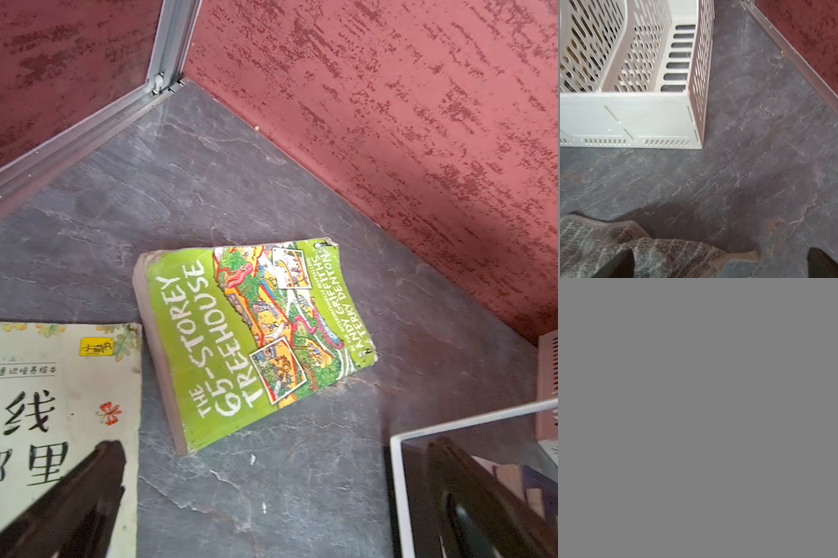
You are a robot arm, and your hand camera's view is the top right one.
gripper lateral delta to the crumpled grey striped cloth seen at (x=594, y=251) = Left: 100 mm.
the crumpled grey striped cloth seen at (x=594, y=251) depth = 148 mm.
